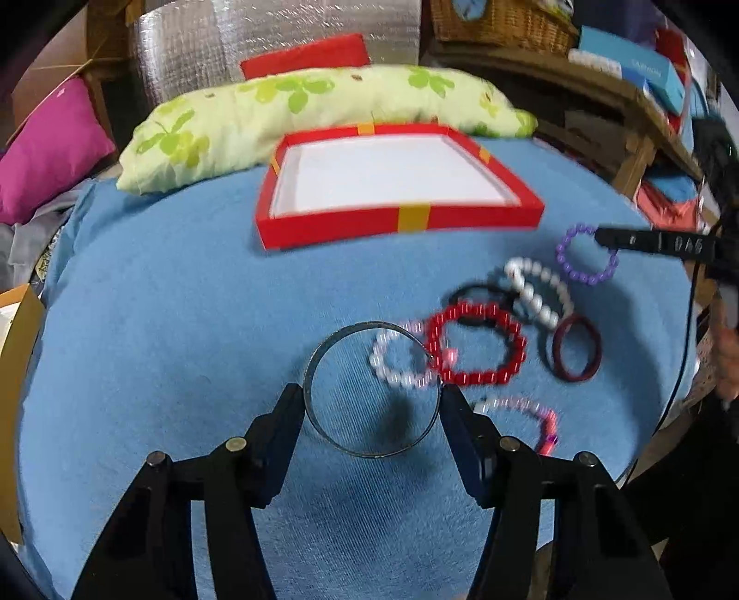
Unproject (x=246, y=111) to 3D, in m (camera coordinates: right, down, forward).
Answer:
(-0.179, -0.302, 0.306)

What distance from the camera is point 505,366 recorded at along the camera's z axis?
0.519ft

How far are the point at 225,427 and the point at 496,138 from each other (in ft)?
2.08

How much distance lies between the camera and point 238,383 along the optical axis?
0.15m

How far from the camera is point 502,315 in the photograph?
6.48 inches

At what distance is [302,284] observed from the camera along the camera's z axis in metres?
0.20

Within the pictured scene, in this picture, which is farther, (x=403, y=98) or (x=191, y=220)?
(x=403, y=98)

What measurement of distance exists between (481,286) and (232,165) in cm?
38.1

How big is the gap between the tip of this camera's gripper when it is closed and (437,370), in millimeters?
43

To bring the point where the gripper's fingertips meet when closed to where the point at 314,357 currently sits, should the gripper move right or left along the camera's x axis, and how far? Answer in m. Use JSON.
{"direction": "left", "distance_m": 0.031}

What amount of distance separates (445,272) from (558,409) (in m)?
0.13

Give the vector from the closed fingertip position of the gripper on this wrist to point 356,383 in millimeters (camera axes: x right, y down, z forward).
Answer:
(-7, 2, 25)

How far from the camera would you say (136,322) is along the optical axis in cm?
18.4

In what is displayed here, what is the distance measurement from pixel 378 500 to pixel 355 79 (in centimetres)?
51.0

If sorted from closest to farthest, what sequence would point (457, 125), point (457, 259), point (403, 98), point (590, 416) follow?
point (590, 416)
point (457, 259)
point (403, 98)
point (457, 125)

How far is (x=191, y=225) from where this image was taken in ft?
0.89

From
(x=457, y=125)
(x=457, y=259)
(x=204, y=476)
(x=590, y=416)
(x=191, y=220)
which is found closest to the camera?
(x=204, y=476)

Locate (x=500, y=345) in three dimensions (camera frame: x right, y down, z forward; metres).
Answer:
(0.084, 0.018, 0.167)

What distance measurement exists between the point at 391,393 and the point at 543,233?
8.88 inches

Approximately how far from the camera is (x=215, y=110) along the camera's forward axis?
0.961 ft

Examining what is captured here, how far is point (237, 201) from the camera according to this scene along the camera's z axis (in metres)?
0.29

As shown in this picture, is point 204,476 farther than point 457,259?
No

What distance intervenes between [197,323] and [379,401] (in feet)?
0.47

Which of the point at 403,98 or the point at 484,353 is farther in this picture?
the point at 403,98

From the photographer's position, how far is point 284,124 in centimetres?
33.3

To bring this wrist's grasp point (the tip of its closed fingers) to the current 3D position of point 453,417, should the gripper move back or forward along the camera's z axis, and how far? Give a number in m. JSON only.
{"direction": "back", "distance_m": 0.030}

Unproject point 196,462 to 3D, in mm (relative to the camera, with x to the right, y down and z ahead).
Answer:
(-52, 43, 65)
